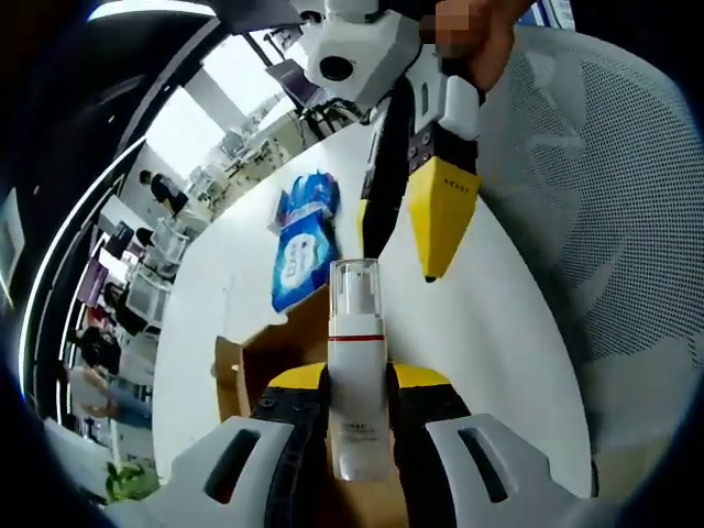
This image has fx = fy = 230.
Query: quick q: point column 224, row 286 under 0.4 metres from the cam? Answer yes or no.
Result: no
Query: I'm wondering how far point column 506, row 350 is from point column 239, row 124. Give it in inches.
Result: 204.1 inches
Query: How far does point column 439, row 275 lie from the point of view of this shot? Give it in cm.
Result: 9.2 centimetres
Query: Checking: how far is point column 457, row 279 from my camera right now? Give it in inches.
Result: 10.7 inches
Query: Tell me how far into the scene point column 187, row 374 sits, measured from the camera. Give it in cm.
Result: 45.0 centimetres
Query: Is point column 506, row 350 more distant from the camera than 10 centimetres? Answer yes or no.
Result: yes
